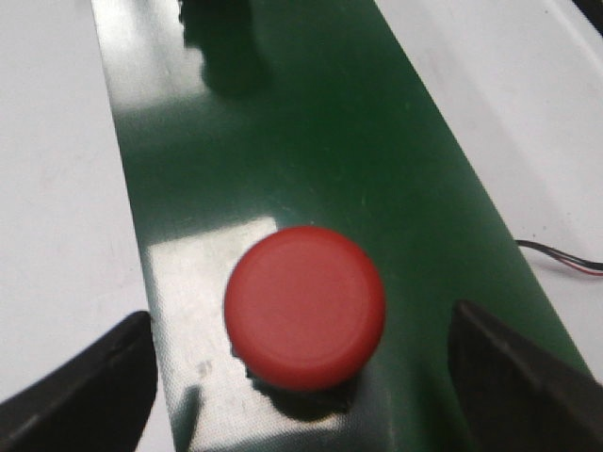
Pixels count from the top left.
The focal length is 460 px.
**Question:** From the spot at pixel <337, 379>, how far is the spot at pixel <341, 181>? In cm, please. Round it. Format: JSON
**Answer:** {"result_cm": 11}

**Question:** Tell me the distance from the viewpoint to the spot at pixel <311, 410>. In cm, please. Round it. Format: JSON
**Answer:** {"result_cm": 16}

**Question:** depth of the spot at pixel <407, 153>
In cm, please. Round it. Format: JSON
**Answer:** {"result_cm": 21}

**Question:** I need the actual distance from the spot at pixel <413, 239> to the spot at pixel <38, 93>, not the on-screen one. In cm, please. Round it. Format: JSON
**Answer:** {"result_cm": 27}

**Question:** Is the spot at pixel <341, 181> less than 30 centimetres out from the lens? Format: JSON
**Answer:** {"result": true}

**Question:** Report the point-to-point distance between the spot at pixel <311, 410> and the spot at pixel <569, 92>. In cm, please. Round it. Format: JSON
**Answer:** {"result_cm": 28}

